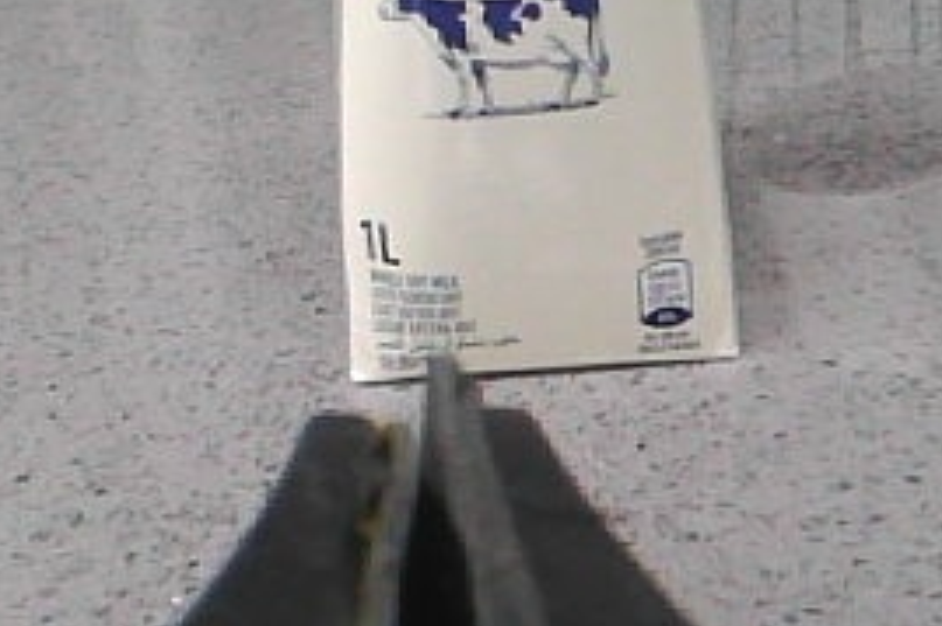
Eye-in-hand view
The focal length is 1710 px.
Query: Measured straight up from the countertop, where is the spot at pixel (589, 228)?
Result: around 0.033m
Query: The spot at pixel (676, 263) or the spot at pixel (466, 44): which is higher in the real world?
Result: the spot at pixel (466, 44)
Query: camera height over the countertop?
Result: around 0.164m
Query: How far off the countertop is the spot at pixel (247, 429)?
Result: around 0.000m
